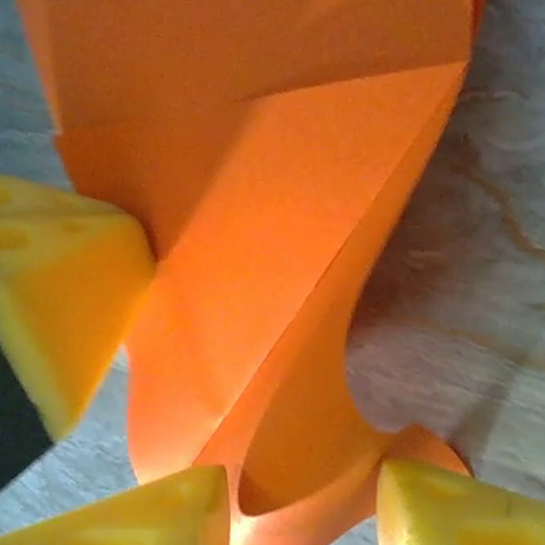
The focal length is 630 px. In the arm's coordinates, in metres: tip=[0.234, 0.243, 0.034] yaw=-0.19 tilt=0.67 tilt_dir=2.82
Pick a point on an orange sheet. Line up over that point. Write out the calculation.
Orange sheet: pixel (250, 34)
Where the gripper would land: (339, 459)
Error right in the image ≈ -0.023 m
Error up in the image ≈ 0.064 m
Image right, in the arm's axes = (cos(yaw), sin(yaw)) = (cos(-0.19), sin(-0.19)) = (0.982, -0.189)
Image up, in the arm's axes = (-sin(yaw), cos(yaw)) = (0.189, 0.982)
Move = error right × image right + error up × image up = -0.023 × (0.982, -0.189) + 0.064 × (0.189, 0.982) = (-0.010, 0.067) m
Target = tip + move = (0.234, 0.243) + (-0.010, 0.067) = (0.224, 0.310) m
Length of the move = √((-0.010)² + 0.067²) = 0.068 m
Lined up to begin with (within 0.02 m)? 0.068 ≥ 0.02, so no
